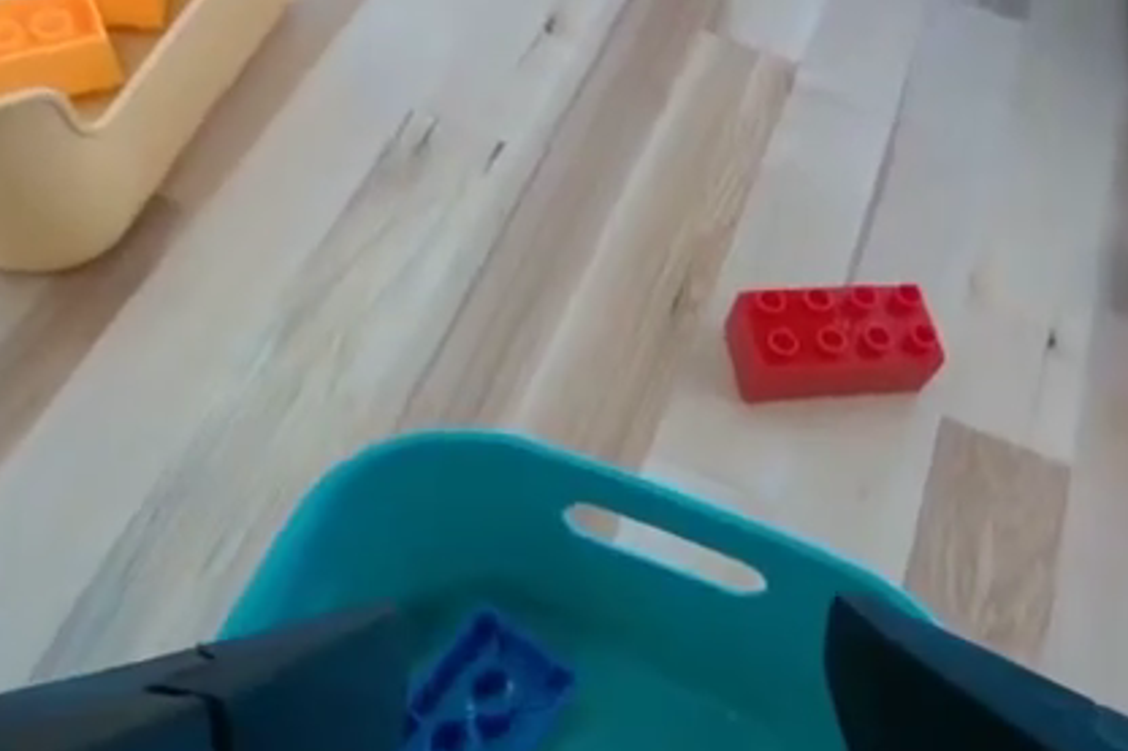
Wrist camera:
A sideways reach starts at the blue block at (492, 692) and ends at the small red block at (817, 340). Which image direction is that, left or right?
Answer: Right
Seen by the camera, which item is not farther left, the small red block at (817, 340) or the blue block at (492, 692)?
Answer: The small red block
